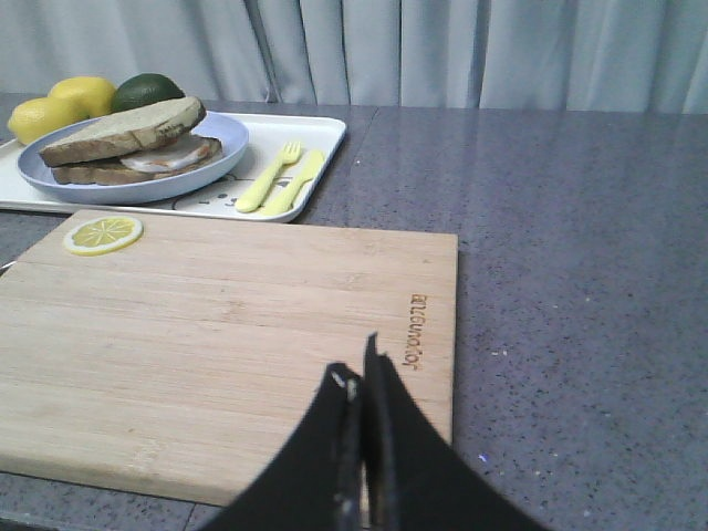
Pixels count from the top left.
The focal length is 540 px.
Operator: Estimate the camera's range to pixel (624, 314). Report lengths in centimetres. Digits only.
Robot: 36.7
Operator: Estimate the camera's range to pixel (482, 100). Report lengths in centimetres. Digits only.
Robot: 73.1
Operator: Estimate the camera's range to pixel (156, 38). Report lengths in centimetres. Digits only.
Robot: 77.9
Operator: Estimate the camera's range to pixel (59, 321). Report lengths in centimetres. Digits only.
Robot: 35.2
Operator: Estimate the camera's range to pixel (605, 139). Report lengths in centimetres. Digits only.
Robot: 63.8
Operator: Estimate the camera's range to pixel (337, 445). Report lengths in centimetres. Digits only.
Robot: 8.1
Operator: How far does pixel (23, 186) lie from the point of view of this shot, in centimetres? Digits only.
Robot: 54.9
